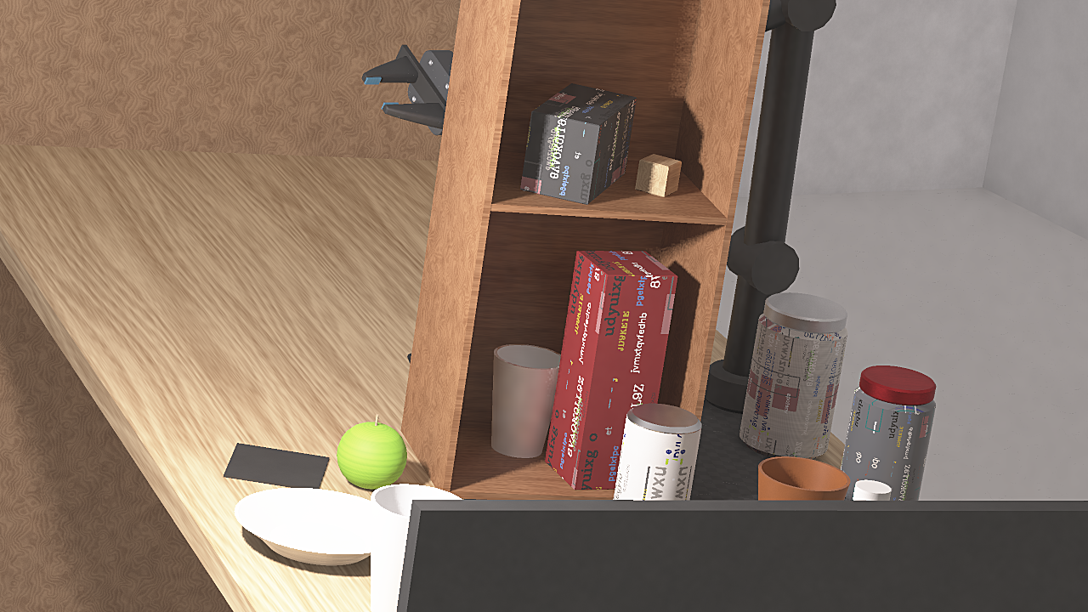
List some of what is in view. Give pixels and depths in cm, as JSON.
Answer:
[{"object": "box", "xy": [608, 360], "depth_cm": 336.4}, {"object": "plate", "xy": [309, 524], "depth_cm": 323.6}]

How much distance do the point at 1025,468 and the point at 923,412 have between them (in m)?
3.115

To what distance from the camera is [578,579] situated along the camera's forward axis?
2.724 metres

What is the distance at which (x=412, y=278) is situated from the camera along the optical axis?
395.0cm

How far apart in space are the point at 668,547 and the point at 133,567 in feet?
5.885

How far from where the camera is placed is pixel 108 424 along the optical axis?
4.362 metres

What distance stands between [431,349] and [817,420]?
1.307ft

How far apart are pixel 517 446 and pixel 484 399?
7.8 cm

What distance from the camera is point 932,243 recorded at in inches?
305.60

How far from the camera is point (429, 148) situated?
4.384m

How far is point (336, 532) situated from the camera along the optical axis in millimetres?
3226

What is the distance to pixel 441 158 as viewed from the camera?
3410 mm

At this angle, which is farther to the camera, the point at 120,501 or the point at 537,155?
the point at 120,501

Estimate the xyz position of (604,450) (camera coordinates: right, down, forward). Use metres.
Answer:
(0.055, 0.130, 3.395)

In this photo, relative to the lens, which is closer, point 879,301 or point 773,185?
point 773,185

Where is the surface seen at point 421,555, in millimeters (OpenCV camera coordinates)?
(-87, 178, 2673)

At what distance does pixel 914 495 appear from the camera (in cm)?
346.4

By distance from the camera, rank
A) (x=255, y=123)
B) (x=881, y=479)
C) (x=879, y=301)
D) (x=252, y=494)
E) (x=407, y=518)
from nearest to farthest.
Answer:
1. (x=407, y=518)
2. (x=252, y=494)
3. (x=881, y=479)
4. (x=255, y=123)
5. (x=879, y=301)
